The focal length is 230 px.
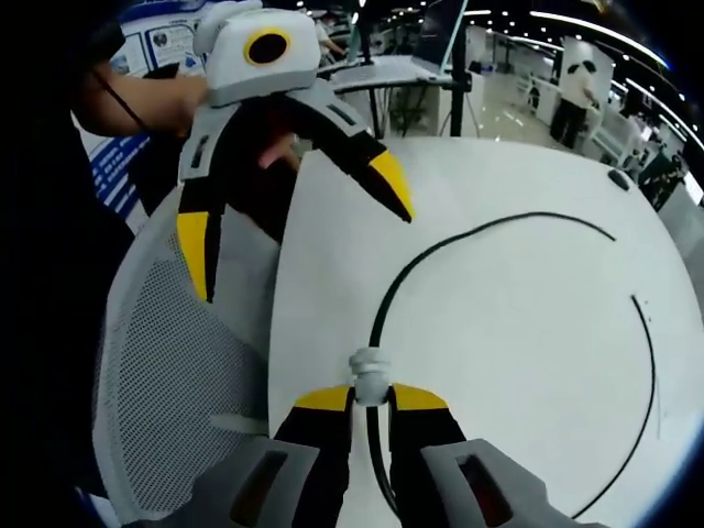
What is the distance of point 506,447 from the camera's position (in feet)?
0.471

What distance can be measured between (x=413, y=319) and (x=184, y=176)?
23.0 centimetres

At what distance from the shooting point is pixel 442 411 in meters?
0.076

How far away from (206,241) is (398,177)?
0.123 m

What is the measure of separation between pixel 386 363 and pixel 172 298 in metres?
0.213

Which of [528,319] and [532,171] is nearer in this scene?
[528,319]

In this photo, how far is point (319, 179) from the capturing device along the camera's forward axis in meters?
0.384

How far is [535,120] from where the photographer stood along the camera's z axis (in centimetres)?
235.2

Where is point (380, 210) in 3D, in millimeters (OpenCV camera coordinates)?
(25, -90, 322)

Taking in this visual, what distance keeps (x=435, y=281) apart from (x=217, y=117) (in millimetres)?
254

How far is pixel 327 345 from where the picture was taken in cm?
22.6

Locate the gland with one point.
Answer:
(371, 373)

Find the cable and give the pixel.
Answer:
(421, 256)

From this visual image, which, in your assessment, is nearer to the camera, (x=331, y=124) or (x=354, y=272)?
(x=331, y=124)

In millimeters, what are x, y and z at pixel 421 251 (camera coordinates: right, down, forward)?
(72, -28, 276)

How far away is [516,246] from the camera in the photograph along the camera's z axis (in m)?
0.264

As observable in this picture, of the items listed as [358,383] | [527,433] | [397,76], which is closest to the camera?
[358,383]

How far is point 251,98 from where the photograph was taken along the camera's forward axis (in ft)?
0.353

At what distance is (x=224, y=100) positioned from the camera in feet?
0.317
